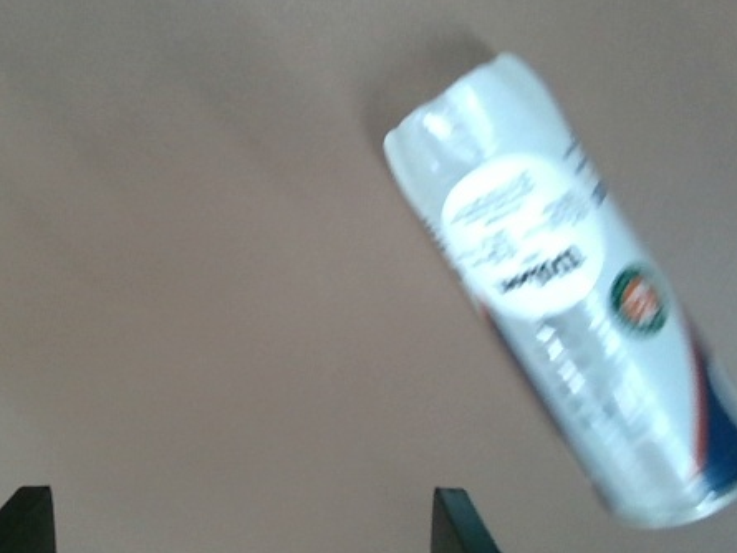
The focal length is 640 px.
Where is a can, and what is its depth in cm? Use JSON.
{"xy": [489, 166], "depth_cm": 26.0}
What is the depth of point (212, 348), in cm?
39.6
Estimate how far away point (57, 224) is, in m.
0.40
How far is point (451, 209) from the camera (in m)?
0.27
